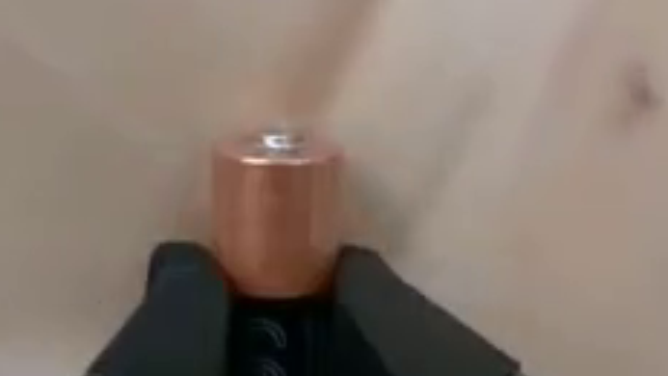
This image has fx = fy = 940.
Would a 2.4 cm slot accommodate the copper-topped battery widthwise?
yes

